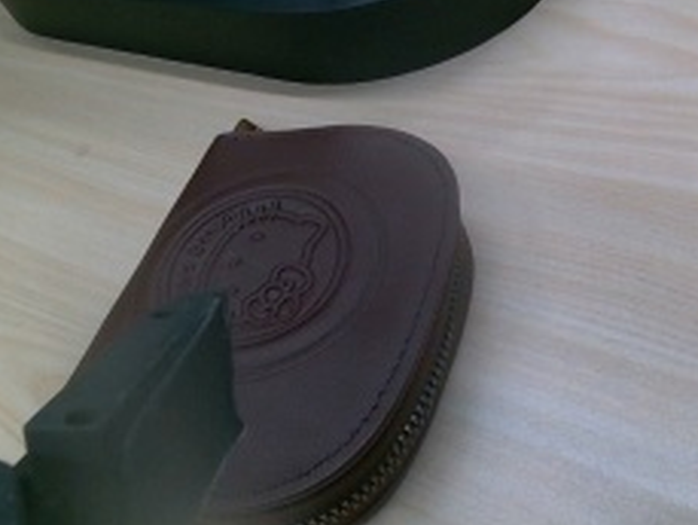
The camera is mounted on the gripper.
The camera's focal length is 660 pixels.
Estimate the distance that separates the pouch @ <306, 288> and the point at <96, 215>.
11.2 cm
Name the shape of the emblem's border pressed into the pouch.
A circle
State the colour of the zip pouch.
The zip pouch is dark brown.
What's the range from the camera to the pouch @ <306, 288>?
15.6 cm
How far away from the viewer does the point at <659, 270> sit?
15.9 cm
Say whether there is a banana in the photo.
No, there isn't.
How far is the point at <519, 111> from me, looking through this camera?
20.6 cm
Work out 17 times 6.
102
